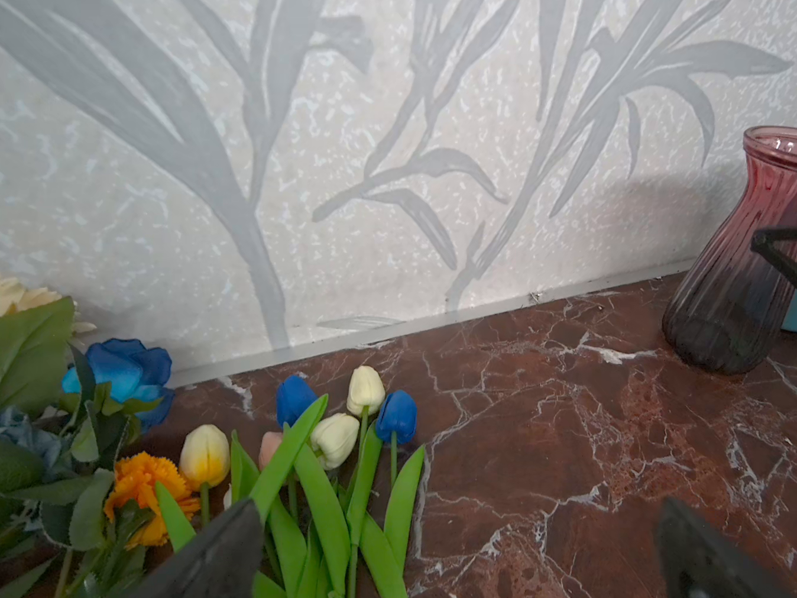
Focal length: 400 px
Prompt: Split the photo with one vertical cut so the orange bloom and the blue tulip located at column 295, row 395 land in different parts: is the orange bloom in the left or right part? Answer in JSON.
Response: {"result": "left"}

Prompt: If a robot used the orange bloom's position as its estimate of where the blue tulip located at column 295, row 395 is, which way would that estimate be off in the image, left or right? Answer in JSON.
Response: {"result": "left"}

Prompt: Going by the picture, should the yellow tulip located at column 205, row 456 be shifted left or right to make it more off-centre? Answer in JSON.
Response: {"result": "left"}

